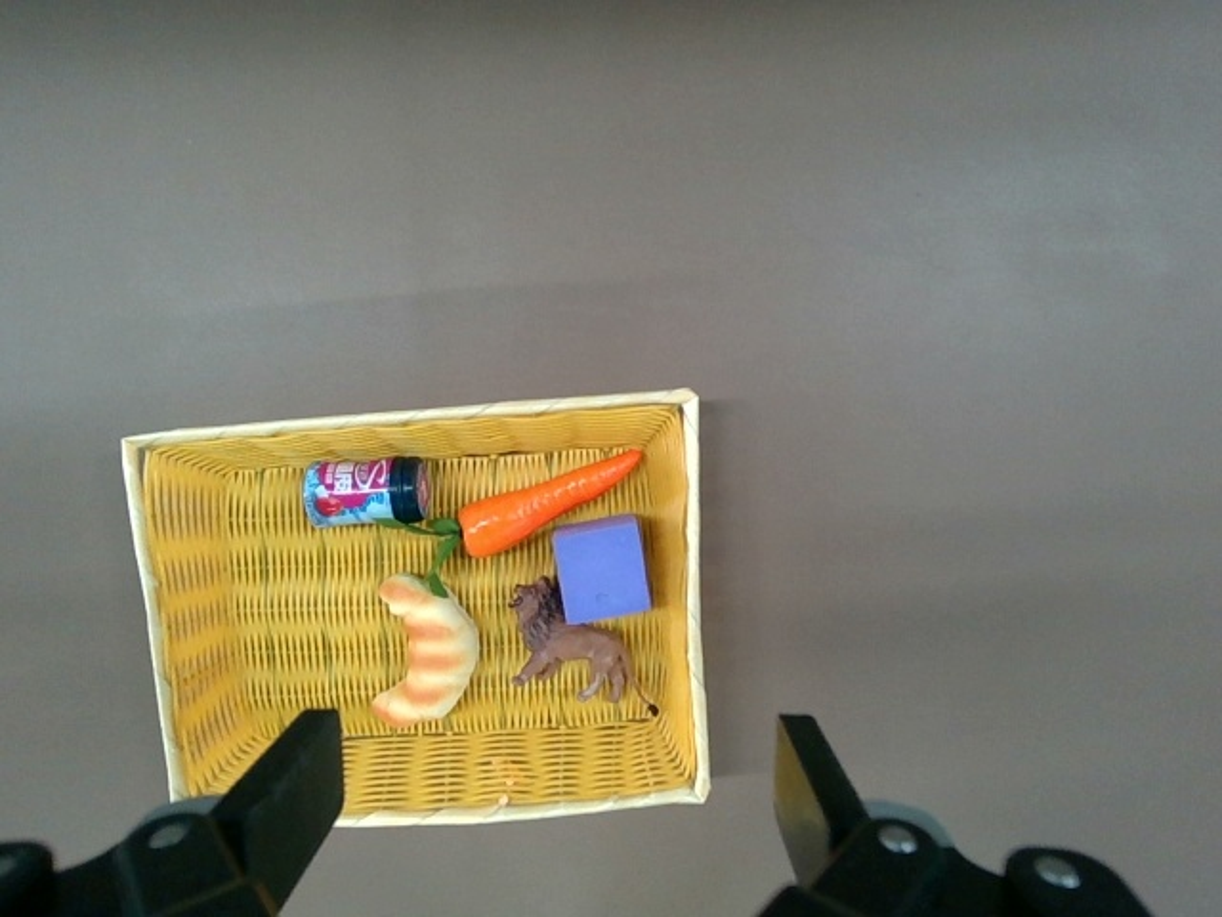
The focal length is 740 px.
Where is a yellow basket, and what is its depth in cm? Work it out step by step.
Position in the image: (270, 621)
Opposite edges: (151, 639), (697, 596)
Apparent size = sqrt((697 - 151)^2 + (639 - 596)^2) = 548 px
Real size ≈ 38.4 cm
Depth = focal length * real size / apparent size = 740 * 38.4 / 548 = 51.9 cm
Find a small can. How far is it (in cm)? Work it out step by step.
Position in the image: (384, 488)
Opposite edges: (304, 494), (429, 488)
Apparent size = sqrt((429 - 304)^2 + (494 - 488)^2) = 125 px
Real size ≈ 8.5 cm
Depth = focal length * real size / apparent size = 740 * 8.5 / 125 = 50.3 cm
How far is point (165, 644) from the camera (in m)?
0.517
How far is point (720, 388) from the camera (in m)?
0.558
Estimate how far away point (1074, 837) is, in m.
0.589
